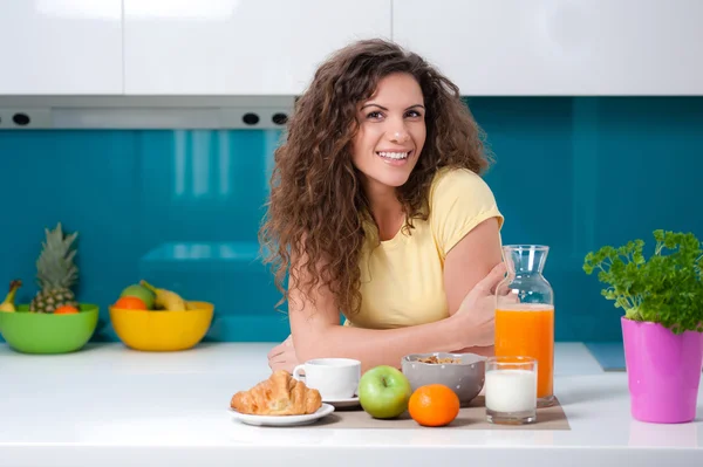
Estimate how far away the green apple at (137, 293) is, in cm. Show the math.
Edges: (121, 291), (154, 305)
Physical size ≈ 9.8 cm
Apparent size = √((154 - 121)² + (305 - 291)²) = 36 px
Focal length ≈ 990 px
Distance from the camera = focal length · physical size / apparent size = 990 · 9.8 / 36 = 269.5 cm
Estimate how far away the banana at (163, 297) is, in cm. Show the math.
Edges: (140, 283), (185, 302)
Physical size ≈ 13.4 cm
Apparent size = √((185 - 140)² + (302 - 283)²) = 49 px
Distance from the camera = focal length · physical size / apparent size = 990 · 13.4 / 49 = 270.7 cm
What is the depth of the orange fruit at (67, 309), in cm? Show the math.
Edges: (54, 311), (78, 309)
Physical size ≈ 6.5 cm
Apparent size = √((78 - 54)² + (311 - 309)²) = 24 px
Distance from the camera = focal length · physical size / apparent size = 990 · 6.5 / 24 = 268.1 cm
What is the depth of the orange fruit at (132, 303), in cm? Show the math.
Edges: (113, 305), (147, 307)
Physical size ≈ 9.0 cm
Apparent size = √((147 - 113)² + (307 - 305)²) = 34 px
Distance from the camera = focal length · physical size / apparent size = 990 · 9.0 / 34 = 262.1 cm
